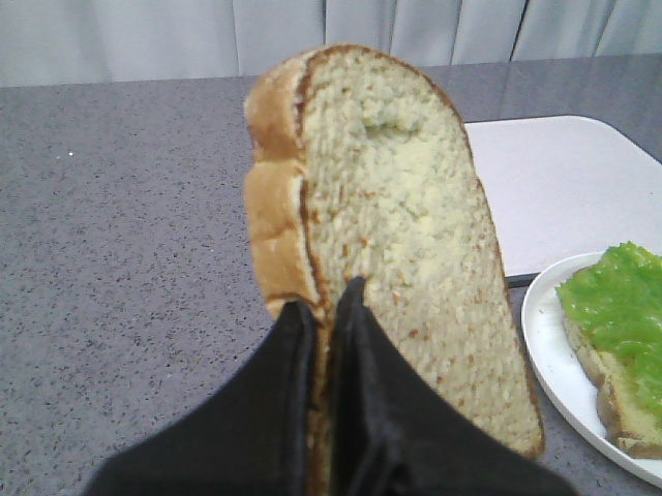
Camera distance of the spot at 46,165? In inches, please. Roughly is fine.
19 in
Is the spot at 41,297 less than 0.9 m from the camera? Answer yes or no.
yes
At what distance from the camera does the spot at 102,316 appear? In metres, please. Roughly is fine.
0.35 m
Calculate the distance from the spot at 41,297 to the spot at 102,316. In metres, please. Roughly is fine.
0.05 m
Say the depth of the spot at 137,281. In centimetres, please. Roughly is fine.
37 cm
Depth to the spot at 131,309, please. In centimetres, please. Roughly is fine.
35 cm
